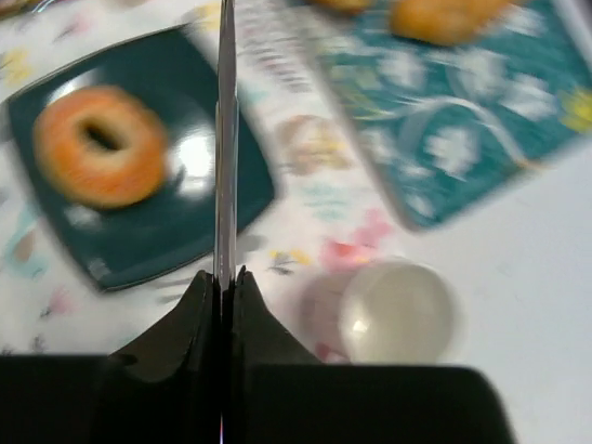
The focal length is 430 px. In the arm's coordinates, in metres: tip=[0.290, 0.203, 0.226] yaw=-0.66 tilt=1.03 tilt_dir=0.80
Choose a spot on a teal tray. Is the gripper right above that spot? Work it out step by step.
Teal tray: at (123, 247)
Spot straight below the gripper: (191, 286)
Gap right in the picture: about -0.055 m
Gap up in the picture: about 0.030 m
Picture right, in the arm's axes = (cos(yaw), sin(yaw)) = (cos(-0.66), sin(-0.66)) = (0.790, -0.613)
Picture up, in the arm's axes = (-sin(yaw), cos(yaw)) = (0.613, 0.790)
Move = gap right * picture right + gap up * picture up = -0.055 * (0.790, -0.613) + 0.030 * (0.613, 0.790) = (-0.025, 0.057) m
Goal = tip + move = (0.290, 0.203) + (-0.025, 0.057) = (0.265, 0.260) m
Length of the move = sqrt((-0.025)^2 + 0.057^2) = 0.062 m
Lined up (within 0.02 m)? 0.062 >= 0.02, so no
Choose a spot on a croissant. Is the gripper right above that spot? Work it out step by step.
Croissant: at (446, 11)
Spot straight below the gripper: (191, 286)
Gap right in the picture: about 0.216 m
Gap up in the picture: about 0.244 m
Picture right, in the arm's axes = (cos(yaw), sin(yaw)) = (cos(-0.66), sin(-0.66)) = (0.790, -0.613)
Picture up, in the arm's axes = (-sin(yaw), cos(yaw)) = (0.613, 0.790)
Move = gap right * picture right + gap up * picture up = 0.216 * (0.790, -0.613) + 0.244 * (0.613, 0.790) = (0.320, 0.060) m
Goal = tip + move = (0.290, 0.203) + (0.320, 0.060) = (0.610, 0.263) m
Length of the move = sqrt(0.320^2 + 0.060^2) = 0.326 m
Lined up (within 0.02 m)? 0.326 >= 0.02, so no
